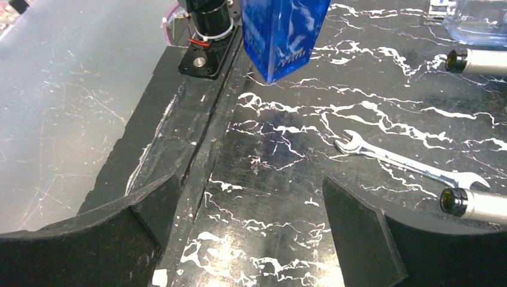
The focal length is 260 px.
If we only count the gripper's forward direction, how far is the metal spanner near x=457, y=179 from the fingertips? Report lengths in inches. Use a full sentence.
Answer:
Depth-wise, along the approach, the metal spanner near x=457, y=179 lies in front of the fingers by 3.0 inches.
Is the blue bottle near x=282, y=22 positioned less than 3 inches from the arm's fingertips? Yes or no?
Answer:
No
does the gripper need to shift left to line up with the metal spanner near x=457, y=179
Yes or no?
Answer:
No
